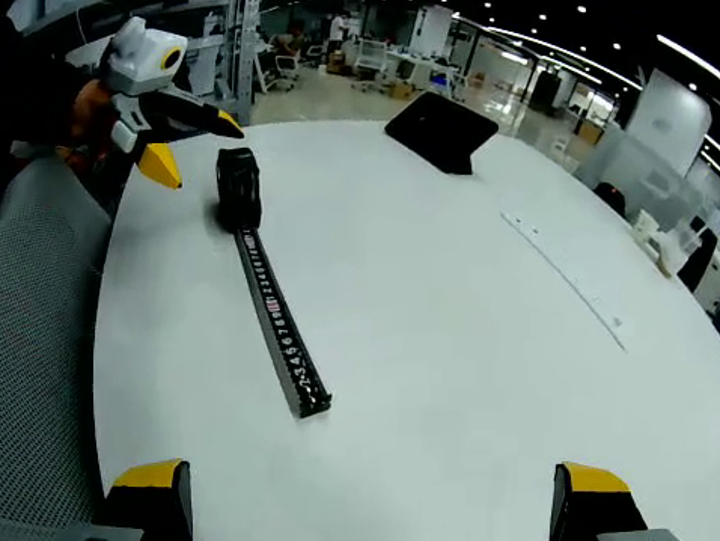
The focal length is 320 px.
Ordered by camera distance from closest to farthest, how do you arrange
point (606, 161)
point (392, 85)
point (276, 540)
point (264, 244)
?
1. point (276, 540)
2. point (264, 244)
3. point (606, 161)
4. point (392, 85)

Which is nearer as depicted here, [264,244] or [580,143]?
[264,244]

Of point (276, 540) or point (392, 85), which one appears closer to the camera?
point (276, 540)

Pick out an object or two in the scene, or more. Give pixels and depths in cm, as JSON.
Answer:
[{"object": "case", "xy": [238, 178], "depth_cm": 33.2}, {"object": "blade", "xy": [276, 321], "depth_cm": 25.6}]

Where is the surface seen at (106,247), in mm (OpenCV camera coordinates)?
(-344, -43, 332)

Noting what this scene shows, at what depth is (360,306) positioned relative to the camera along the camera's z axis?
0.949ft

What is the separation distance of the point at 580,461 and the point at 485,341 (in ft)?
0.49

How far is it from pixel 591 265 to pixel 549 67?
641.4 cm

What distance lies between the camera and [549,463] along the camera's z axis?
0.19m

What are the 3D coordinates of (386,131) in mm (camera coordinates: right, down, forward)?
(54, -306, 652)

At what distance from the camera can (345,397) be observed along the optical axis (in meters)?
0.22

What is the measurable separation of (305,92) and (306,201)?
3.86 meters

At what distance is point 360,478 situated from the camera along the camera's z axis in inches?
7.09

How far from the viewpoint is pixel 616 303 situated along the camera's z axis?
353 mm

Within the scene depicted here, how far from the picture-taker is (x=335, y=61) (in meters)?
4.27

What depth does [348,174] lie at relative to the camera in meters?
0.47

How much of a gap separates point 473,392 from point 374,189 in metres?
0.31

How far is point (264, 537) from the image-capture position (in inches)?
5.56
